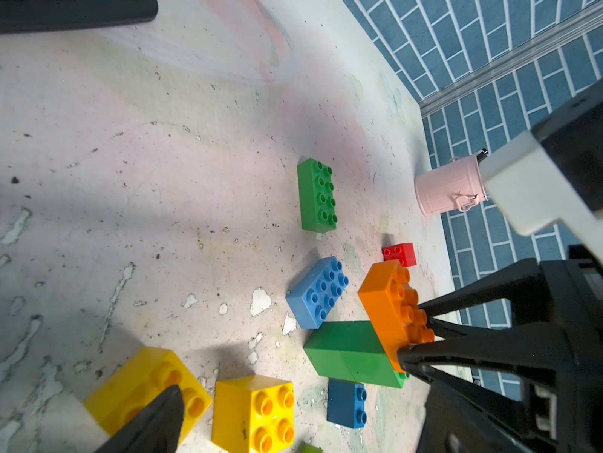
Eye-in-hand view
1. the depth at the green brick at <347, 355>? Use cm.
18.7
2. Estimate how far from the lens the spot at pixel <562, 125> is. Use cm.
8.0
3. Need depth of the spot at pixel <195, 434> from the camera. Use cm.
13.8
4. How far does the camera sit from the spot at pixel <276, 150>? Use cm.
24.5
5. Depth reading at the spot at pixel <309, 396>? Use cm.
20.6
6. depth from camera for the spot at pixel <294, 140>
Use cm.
26.8
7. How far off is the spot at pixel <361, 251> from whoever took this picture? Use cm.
32.1
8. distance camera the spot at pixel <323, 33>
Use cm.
37.2
